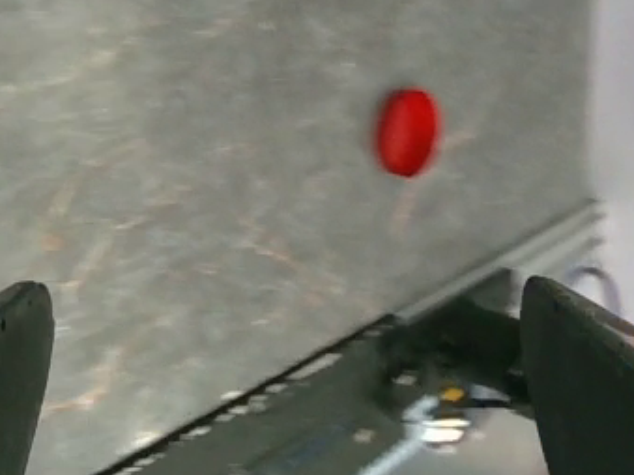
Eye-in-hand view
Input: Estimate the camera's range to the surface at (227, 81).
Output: ~455 millimetres
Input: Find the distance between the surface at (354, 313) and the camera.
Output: ~592 millimetres
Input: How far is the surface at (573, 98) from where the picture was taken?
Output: ~807 millimetres
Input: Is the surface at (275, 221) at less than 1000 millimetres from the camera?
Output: yes
